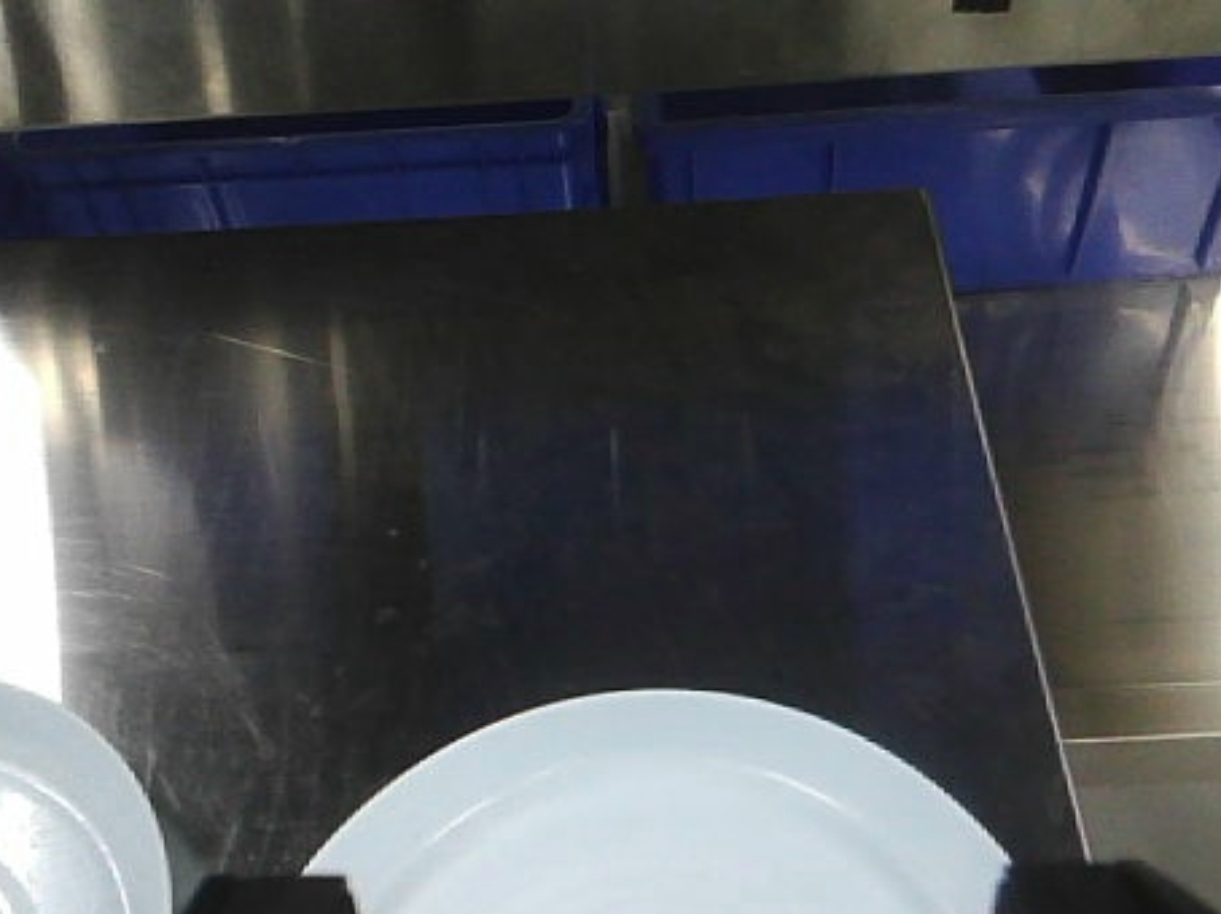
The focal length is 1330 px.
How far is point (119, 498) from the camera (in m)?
0.408
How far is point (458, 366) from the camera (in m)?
0.437
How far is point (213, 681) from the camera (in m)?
0.365
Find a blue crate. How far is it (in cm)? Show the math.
Position in the image: (184, 176)
Endpoints: (21, 186), (601, 153)
Size in pixels = √((601 - 21)² + (186 - 153)²) = 581 px
Physical size ≈ 40.7 cm
Depth = focal length × physical size / size in pixels = 1330 × 40.7 / 581 = 93.2 cm
